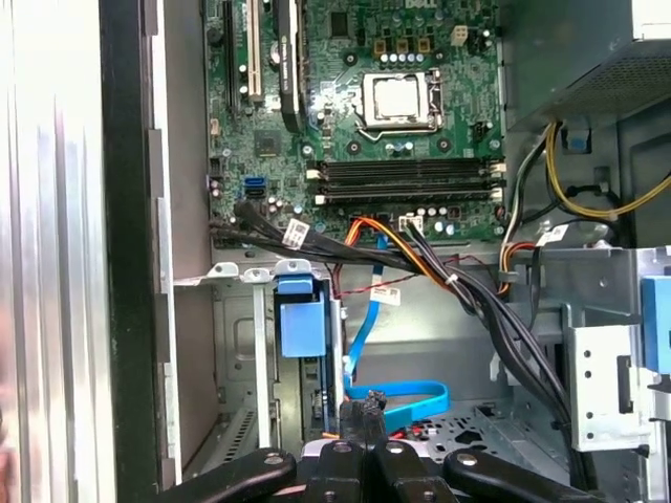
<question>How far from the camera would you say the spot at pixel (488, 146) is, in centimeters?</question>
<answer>34.6 cm.</answer>
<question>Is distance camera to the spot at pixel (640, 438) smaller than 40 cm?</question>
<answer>Yes.</answer>
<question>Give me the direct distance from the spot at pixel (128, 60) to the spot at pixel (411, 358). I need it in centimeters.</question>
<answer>29.7 cm.</answer>
